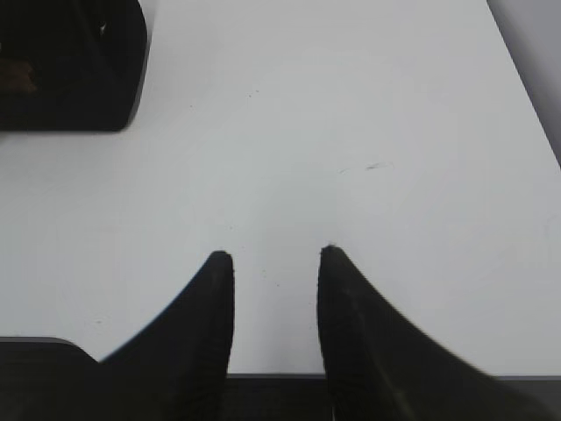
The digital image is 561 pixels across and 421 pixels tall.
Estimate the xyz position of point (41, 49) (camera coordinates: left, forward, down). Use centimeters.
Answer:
(19.7, 35.5, -11.9)

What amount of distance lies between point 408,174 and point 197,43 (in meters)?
0.280

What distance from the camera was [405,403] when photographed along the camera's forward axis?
0.057 meters

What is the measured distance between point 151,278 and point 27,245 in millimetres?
110

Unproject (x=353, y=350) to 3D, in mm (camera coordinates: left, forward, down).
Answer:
(-13, 80, 29)

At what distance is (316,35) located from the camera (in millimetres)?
504

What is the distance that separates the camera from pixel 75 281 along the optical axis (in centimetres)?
34.4

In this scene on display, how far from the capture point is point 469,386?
0.202 ft

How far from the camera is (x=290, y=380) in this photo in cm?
30.5

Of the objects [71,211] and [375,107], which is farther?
[375,107]

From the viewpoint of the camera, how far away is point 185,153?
41.2 cm

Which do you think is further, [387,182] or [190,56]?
[190,56]

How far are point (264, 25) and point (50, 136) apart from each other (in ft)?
0.869

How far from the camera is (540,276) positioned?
35.1 centimetres

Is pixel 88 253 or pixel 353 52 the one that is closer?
pixel 88 253

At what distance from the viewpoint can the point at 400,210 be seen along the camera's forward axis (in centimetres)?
38.2

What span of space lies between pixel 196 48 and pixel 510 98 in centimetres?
34.4

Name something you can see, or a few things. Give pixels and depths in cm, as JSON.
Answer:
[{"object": "bag", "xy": [71, 71], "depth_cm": 37.1}]
